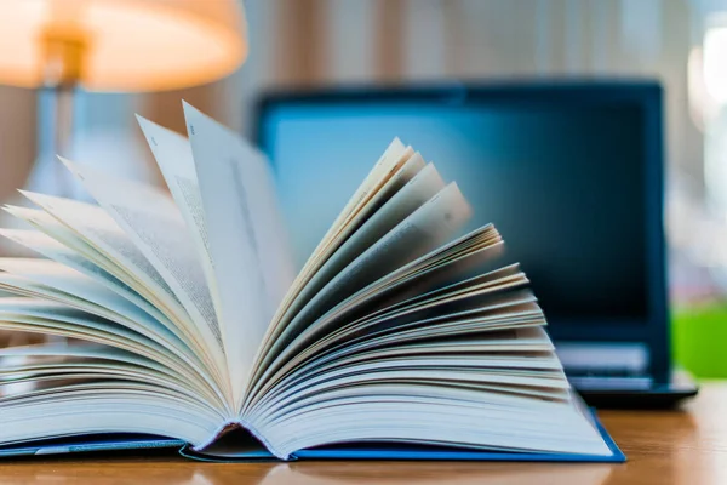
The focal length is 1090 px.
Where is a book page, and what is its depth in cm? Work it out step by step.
Location: (240, 237)
Edge pixels: (221, 125), (240, 397)
Size in pixels = sqrt((240 - 221)^2 + (397 - 125)^2) = 273 px
Real size: about 15.4 cm
Depth = focal length * real size / size in pixels = 1090 * 15.4 / 273 = 61.5 cm
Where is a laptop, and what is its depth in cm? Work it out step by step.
Location: (520, 187)
Edge pixels: (276, 92), (665, 281)
Size in pixels = sqrt((665 - 276)^2 + (281 - 92)^2) = 432 px
Real size: about 35.3 cm
Depth = focal length * real size / size in pixels = 1090 * 35.3 / 432 = 89.1 cm
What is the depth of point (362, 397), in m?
0.57
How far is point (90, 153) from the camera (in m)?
1.32
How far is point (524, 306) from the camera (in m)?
0.59
